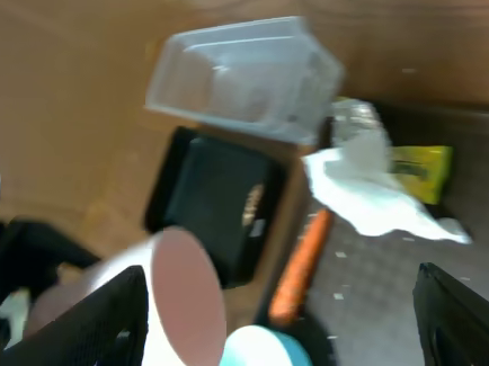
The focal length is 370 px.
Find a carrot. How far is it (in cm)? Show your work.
Pixel: (287, 297)
Edge pixels: (277, 325), (322, 209)
Apparent span = √((322 − 277)² + (325 − 209)²) = 124 px
True span ≈ 13.4 cm
Distance = focal length × true span / apparent span = 370 × 13.4 / 124 = 40.0 cm
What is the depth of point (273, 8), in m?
0.602
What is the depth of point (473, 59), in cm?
34.9
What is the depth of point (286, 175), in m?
0.475
